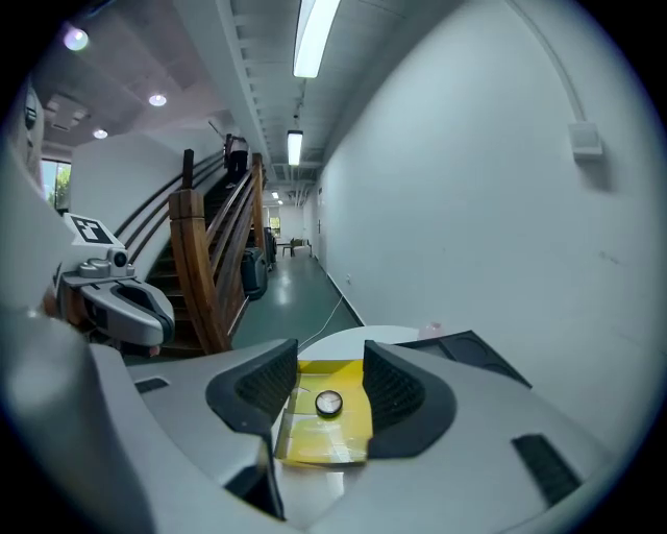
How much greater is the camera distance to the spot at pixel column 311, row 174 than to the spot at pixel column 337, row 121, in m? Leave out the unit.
1.92
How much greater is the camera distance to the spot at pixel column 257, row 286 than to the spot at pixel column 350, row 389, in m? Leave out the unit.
1.91
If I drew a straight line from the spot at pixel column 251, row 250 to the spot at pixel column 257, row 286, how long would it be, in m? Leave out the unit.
0.53
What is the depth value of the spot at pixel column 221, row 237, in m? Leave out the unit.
1.21
